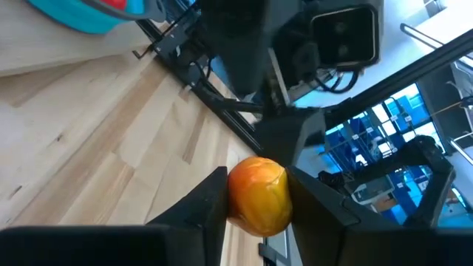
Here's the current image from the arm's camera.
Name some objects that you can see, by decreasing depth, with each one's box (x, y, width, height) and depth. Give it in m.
- wooden board: [0, 53, 262, 213]; 0.360 m
- blue bowl: [28, 0, 116, 34]; 0.300 m
- wooden board: [0, 0, 151, 76]; 0.276 m

